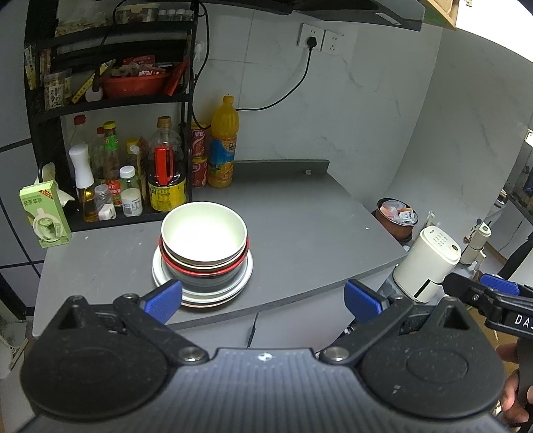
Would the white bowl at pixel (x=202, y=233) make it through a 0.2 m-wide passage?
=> Yep.
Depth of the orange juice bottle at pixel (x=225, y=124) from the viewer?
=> 64.5 cm.
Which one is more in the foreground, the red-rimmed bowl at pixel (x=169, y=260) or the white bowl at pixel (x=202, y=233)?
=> The red-rimmed bowl.
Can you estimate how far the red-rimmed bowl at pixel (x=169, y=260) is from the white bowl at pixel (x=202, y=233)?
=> 10.3 cm.
